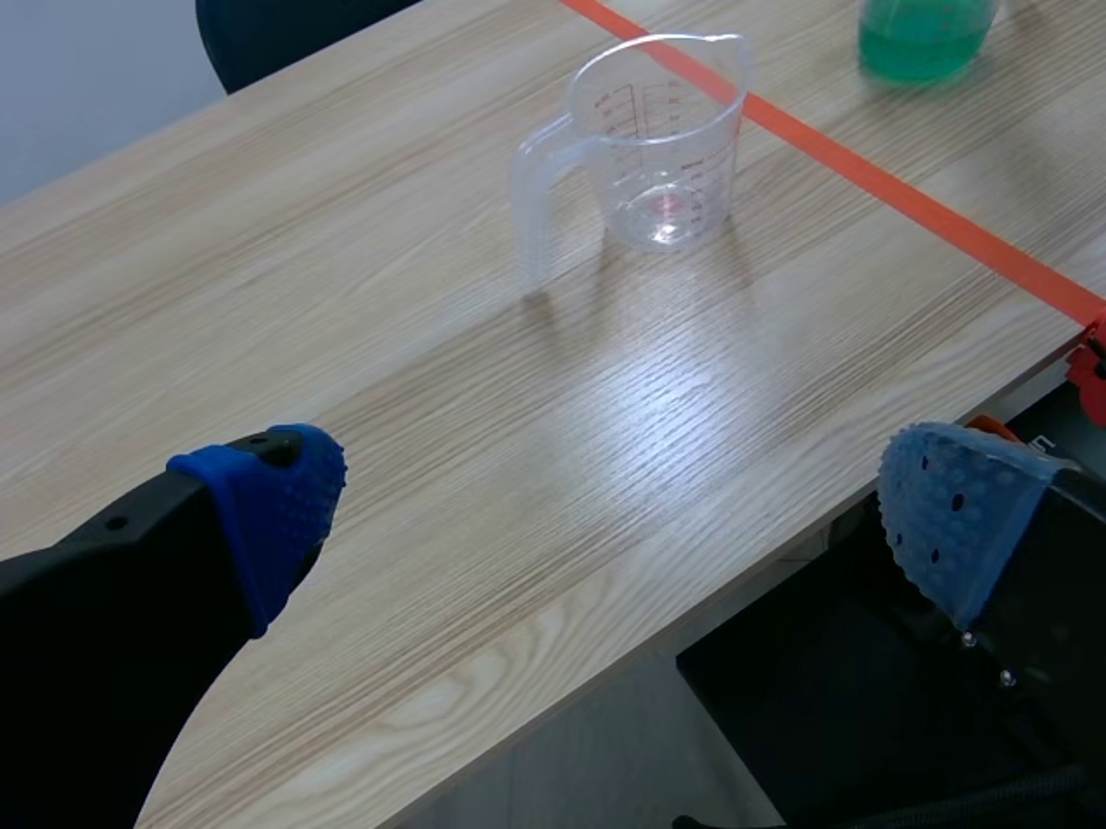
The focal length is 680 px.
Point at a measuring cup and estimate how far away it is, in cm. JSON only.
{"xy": [643, 111], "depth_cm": 38.6}
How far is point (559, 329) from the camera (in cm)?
37.8
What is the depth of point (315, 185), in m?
0.496
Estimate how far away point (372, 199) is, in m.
0.474
